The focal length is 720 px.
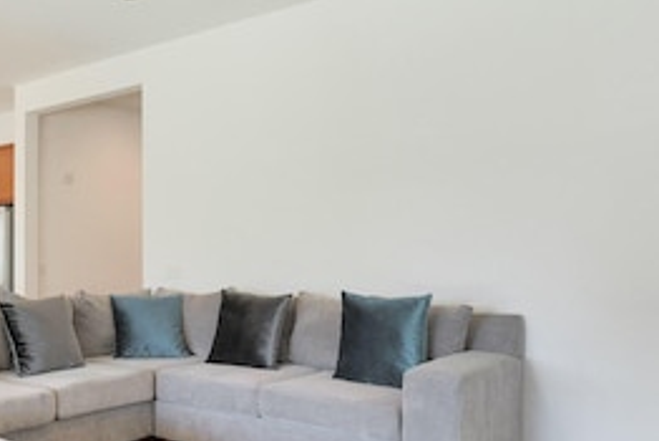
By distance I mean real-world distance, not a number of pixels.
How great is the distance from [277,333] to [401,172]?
46.9 inches

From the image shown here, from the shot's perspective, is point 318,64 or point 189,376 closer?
point 189,376

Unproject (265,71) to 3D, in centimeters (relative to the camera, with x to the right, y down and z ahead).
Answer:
(-47, -101, 499)

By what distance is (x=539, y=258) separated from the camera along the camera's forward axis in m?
4.06

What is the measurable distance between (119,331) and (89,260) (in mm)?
2701

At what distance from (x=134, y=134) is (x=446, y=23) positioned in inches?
164

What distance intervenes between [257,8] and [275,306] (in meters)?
1.99

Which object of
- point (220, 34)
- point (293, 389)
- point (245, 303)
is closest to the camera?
point (293, 389)

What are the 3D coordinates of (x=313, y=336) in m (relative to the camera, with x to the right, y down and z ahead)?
(-0.13, 0.68, 4.29)

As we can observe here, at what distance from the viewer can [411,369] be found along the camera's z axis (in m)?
3.57

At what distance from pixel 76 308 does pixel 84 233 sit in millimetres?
2730

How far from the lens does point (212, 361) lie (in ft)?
14.1

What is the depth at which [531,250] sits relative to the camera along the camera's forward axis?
13.4ft

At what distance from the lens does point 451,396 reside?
3.25 m

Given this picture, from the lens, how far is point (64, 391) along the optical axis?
11.3 ft

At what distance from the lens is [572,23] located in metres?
4.02

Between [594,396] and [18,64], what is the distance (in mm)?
4717

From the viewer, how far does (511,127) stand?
4151 mm

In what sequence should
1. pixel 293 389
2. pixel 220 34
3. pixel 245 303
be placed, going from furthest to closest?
pixel 220 34
pixel 245 303
pixel 293 389

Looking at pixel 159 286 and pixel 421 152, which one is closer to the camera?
pixel 421 152

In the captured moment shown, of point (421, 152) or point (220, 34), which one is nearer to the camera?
point (421, 152)

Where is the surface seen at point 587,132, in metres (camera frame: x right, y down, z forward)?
(1.20, -0.43, 3.97)

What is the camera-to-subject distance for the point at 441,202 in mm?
4332
